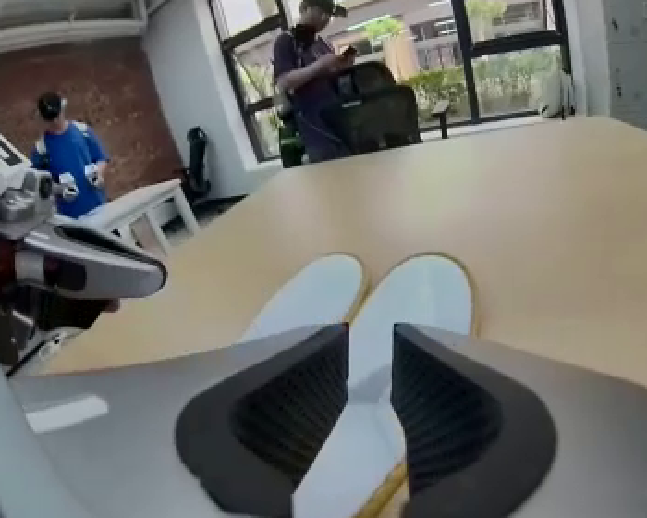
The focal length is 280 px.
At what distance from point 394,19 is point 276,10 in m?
1.271

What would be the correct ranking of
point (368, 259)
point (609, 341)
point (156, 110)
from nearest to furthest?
point (609, 341) < point (368, 259) < point (156, 110)

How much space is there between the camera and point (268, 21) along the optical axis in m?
2.246

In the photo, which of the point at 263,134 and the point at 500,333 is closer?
the point at 500,333

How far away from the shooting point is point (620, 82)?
92.3 centimetres

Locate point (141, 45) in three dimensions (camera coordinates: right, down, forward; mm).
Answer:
(-2514, -2546, 2701)

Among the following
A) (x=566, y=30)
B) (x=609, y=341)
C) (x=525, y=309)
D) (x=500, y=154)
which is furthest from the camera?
(x=566, y=30)

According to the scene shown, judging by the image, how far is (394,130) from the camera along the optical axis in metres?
1.140

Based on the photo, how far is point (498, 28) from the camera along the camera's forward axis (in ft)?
5.039

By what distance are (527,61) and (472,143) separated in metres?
2.210

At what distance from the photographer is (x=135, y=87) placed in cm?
282.2

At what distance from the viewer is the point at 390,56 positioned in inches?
81.24

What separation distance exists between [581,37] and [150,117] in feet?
15.164

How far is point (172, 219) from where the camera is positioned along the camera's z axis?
3541mm

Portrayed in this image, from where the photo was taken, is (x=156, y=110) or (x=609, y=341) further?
(x=156, y=110)

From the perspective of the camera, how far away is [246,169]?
3206 millimetres

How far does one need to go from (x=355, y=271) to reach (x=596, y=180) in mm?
369

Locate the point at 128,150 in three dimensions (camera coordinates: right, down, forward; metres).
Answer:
(-2.388, -1.151, 2.928)

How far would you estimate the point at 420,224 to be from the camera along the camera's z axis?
1.176ft

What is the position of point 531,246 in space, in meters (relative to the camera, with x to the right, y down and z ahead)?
(0.213, -0.003, 0.243)

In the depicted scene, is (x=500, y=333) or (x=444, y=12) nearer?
(x=500, y=333)

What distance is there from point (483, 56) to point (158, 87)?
153.00 inches

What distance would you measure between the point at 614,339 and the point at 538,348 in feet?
0.188
